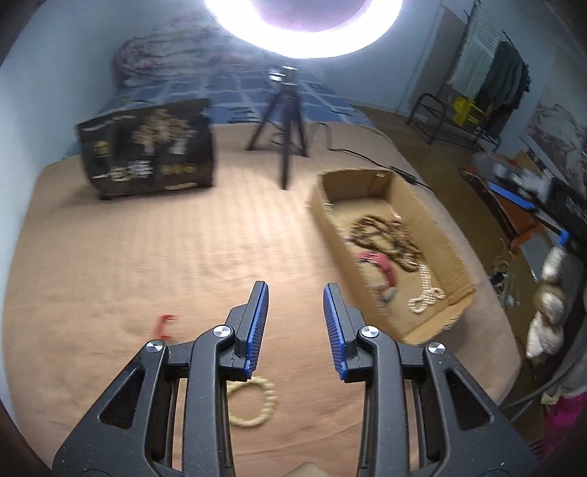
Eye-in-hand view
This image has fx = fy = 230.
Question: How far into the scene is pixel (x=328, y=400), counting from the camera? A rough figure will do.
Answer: 20 centimetres

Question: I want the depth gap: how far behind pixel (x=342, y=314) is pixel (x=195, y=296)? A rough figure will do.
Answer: 15 centimetres

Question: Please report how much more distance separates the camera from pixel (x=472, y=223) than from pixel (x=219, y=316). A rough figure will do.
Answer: 78 centimetres

